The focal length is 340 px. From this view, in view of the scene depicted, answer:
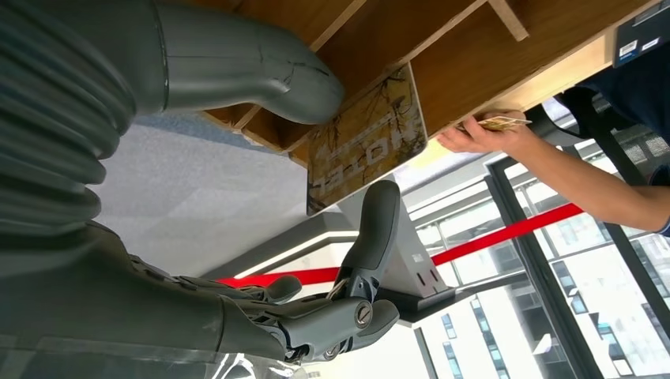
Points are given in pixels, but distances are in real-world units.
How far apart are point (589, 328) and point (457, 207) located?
158.6 centimetres

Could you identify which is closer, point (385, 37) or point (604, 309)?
point (385, 37)

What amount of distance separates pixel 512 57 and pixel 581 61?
411 mm

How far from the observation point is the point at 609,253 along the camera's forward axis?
276.1cm

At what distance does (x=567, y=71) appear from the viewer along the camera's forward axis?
17.26 inches

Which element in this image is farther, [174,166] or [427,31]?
[174,166]

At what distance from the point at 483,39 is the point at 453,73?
0.051ft

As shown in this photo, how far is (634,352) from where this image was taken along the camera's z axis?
261.8 centimetres

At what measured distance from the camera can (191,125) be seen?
1597mm

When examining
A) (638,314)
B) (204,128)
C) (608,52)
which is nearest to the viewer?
(608,52)

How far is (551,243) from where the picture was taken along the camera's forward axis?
2.971 m

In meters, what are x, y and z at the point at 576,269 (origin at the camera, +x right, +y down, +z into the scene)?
(2.058, 0.646, 2.865)

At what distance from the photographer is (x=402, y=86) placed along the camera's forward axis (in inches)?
4.66

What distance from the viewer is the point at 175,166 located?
1.889 m

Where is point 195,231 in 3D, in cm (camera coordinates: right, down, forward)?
(-117.3, 32.2, 287.6)

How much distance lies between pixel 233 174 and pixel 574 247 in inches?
112.07

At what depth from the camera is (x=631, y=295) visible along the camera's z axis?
2.660 meters
